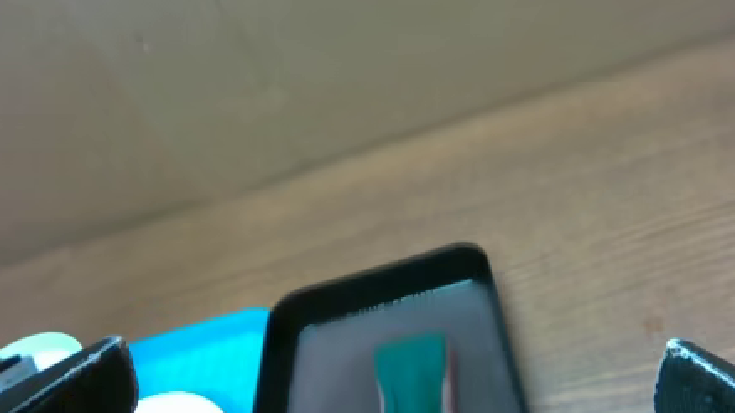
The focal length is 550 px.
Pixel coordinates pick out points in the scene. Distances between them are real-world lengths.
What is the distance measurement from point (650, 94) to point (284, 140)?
42.3 centimetres

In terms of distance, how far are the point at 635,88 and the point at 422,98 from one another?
238mm

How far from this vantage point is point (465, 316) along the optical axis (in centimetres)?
43.0

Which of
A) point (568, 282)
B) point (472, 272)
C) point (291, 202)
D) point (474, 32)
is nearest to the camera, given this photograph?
point (568, 282)

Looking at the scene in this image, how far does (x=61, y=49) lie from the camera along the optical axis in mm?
602

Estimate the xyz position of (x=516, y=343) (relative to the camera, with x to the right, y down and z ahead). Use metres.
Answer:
(0.108, 0.098, 0.396)

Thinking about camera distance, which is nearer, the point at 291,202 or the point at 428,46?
the point at 428,46

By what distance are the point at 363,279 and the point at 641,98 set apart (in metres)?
0.359

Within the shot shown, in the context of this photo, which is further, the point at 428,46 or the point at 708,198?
the point at 428,46

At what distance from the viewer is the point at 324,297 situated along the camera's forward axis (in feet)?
1.537

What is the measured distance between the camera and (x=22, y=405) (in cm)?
7.2

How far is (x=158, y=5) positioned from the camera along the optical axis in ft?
1.864

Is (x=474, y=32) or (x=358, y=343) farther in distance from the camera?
(x=474, y=32)

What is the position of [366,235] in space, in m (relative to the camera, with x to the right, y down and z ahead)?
(0.000, 0.029, 0.555)

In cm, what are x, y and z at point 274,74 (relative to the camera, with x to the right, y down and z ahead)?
(-10.6, -15.1, 61.9)

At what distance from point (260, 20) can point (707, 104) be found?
1.527 ft

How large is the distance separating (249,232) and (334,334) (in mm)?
221

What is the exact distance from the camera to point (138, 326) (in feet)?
1.904

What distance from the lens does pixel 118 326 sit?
23.35 inches

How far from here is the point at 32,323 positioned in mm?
665

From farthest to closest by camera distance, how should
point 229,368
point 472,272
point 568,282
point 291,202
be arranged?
point 291,202 > point 229,368 > point 472,272 > point 568,282

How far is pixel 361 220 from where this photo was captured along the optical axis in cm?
57.8

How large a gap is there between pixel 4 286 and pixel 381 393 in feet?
2.125
